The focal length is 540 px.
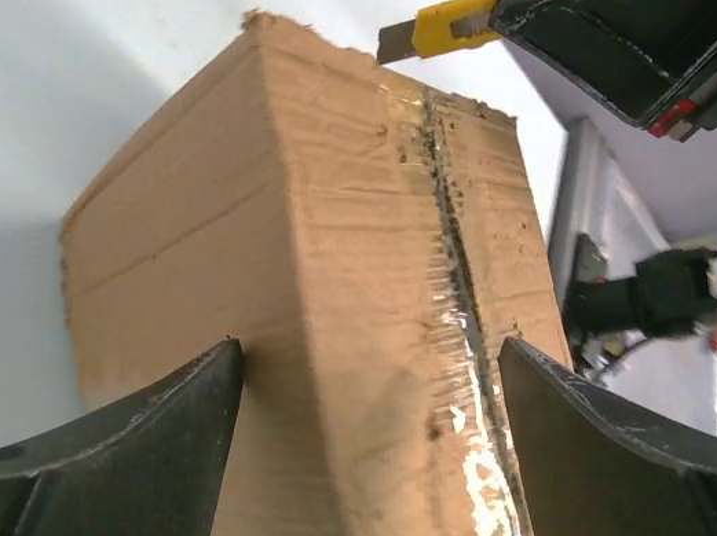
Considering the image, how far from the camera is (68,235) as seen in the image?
0.820ft

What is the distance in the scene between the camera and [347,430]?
5.16 inches

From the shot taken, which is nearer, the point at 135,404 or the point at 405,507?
the point at 135,404

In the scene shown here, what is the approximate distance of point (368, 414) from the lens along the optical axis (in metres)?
0.137

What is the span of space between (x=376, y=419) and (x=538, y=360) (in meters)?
0.046

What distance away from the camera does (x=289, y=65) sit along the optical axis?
0.149 metres

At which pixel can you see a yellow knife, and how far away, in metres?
[482,11], 0.227 metres

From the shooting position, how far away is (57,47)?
10.98 inches

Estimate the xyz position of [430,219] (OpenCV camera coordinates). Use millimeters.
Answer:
(24, -16, 179)

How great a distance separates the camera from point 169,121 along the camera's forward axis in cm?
17.5

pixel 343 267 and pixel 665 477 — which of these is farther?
pixel 343 267

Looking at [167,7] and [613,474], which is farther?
[167,7]

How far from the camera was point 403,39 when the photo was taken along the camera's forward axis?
0.245m

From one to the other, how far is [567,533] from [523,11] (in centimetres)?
20.0

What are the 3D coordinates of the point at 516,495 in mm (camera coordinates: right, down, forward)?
(54, 78, 175)

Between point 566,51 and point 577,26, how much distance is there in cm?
1.0

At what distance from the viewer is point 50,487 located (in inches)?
2.45

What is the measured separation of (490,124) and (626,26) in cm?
6.5
